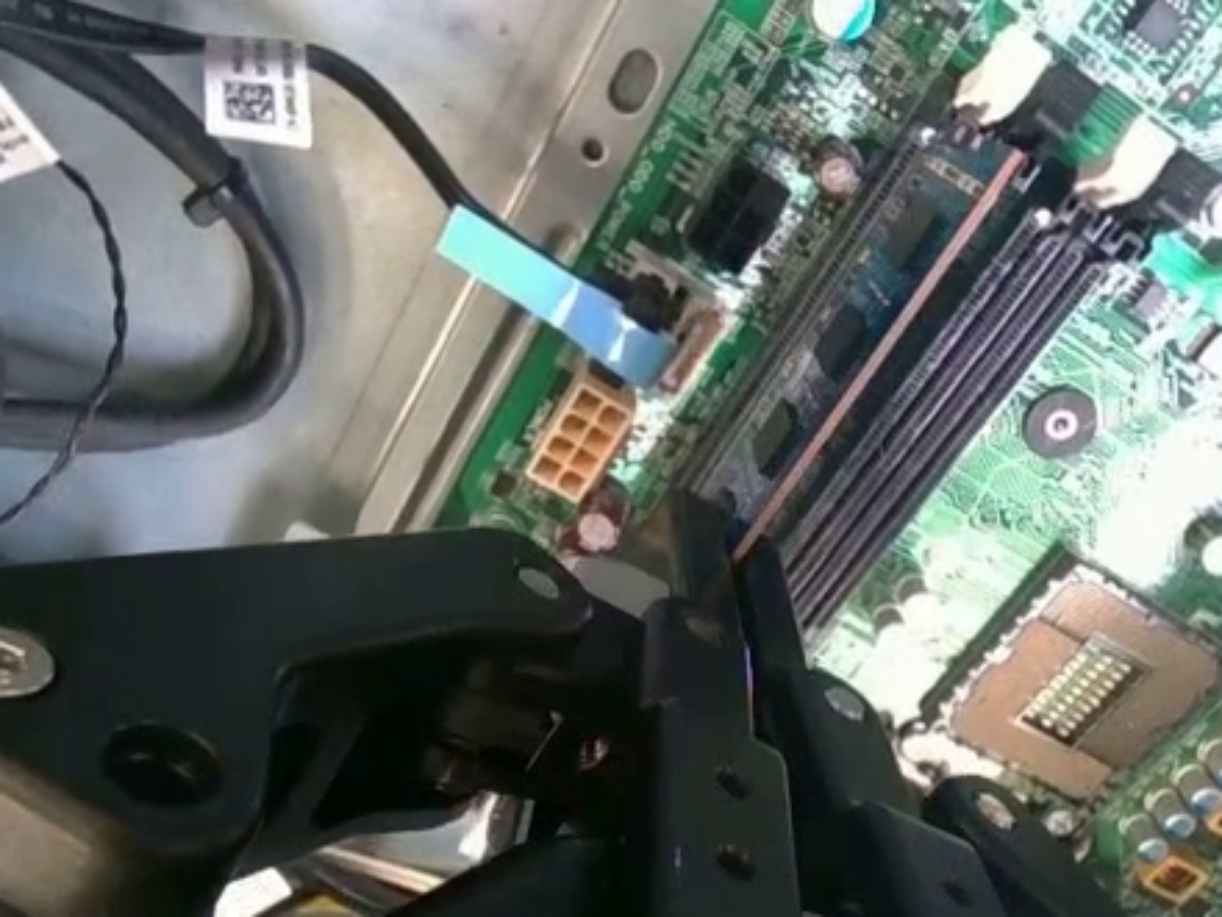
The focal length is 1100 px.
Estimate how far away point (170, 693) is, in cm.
7.5
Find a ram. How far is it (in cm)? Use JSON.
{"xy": [873, 351], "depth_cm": 16.8}
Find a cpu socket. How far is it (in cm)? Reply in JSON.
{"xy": [1087, 684], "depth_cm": 20.3}
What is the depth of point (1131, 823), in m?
0.218
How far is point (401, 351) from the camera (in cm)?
18.7
